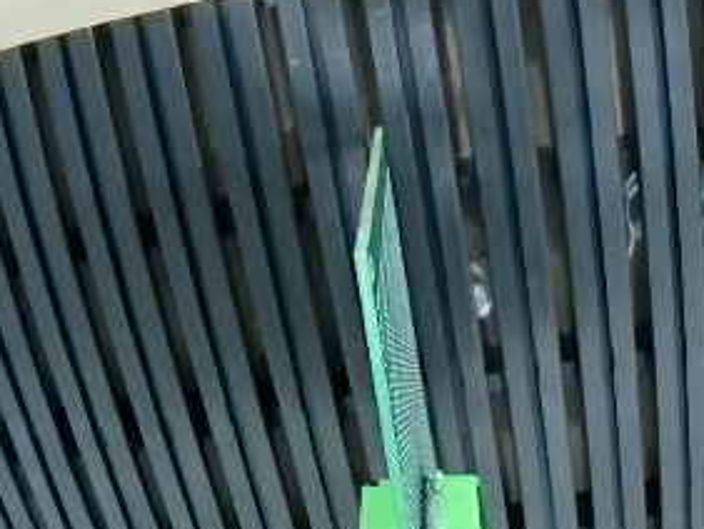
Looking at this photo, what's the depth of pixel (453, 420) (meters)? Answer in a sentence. The scene depth at pixel (453, 420) is 0.185 metres.
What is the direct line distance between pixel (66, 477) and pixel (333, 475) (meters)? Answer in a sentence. The straight-line distance between pixel (66, 477) and pixel (333, 475) is 0.061 metres.
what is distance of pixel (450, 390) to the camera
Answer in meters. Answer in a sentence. The depth of pixel (450, 390) is 0.184 metres.
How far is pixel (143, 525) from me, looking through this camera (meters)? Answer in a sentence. The range from the camera to pixel (143, 525) is 0.198 metres.
